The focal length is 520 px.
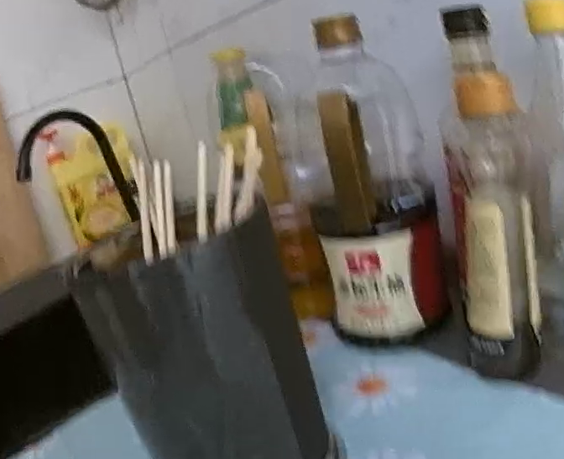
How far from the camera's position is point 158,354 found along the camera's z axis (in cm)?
21.9

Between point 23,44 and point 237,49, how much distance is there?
1.463 ft

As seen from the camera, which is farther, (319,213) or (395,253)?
(319,213)

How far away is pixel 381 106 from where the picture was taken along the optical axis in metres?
0.36

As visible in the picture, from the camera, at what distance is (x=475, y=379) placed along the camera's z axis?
13.08 inches

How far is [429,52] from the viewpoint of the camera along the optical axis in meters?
0.42

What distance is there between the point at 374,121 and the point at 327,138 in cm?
3.7

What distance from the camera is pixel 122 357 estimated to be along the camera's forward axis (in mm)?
227

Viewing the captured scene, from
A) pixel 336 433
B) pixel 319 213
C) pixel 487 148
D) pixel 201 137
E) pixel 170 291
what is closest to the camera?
pixel 170 291

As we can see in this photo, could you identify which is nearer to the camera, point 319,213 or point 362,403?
point 362,403

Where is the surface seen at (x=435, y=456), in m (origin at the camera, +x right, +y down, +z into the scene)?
(0.091, 0.130, 0.272)

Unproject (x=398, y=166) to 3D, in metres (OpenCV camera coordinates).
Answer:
(0.083, -0.048, 0.371)

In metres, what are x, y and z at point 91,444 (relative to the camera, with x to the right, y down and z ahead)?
(-0.158, 0.165, 0.372)

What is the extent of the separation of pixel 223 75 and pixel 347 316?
0.32 meters

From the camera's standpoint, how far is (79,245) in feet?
2.73

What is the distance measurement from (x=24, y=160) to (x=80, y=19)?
366 millimetres

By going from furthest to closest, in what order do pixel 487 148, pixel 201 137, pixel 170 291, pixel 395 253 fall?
pixel 201 137, pixel 395 253, pixel 487 148, pixel 170 291

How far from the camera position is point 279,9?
538mm

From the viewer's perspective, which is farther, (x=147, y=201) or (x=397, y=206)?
(x=397, y=206)

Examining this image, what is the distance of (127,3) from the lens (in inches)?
31.32

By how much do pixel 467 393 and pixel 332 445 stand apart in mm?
102

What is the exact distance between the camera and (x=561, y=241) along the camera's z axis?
0.977 ft

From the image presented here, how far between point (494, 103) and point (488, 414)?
192mm
